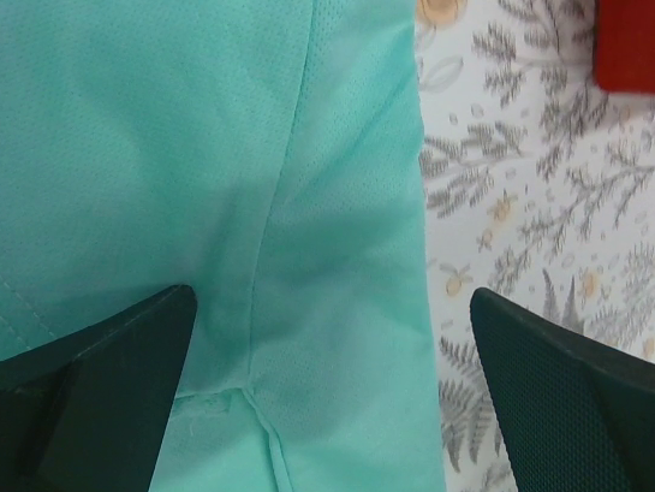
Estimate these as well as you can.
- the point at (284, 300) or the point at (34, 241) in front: point at (34, 241)
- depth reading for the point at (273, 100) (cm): 15.4
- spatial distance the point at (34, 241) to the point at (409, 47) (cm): 13.6
